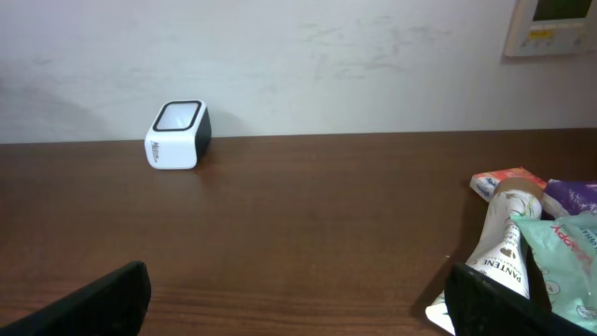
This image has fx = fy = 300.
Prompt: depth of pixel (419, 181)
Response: Around 451 mm.

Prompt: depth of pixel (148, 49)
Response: Around 576 mm.

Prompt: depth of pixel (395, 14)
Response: Around 518 mm.

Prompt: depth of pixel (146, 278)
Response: Around 95 mm.

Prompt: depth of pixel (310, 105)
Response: Around 605 mm.

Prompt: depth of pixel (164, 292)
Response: Around 304 mm.

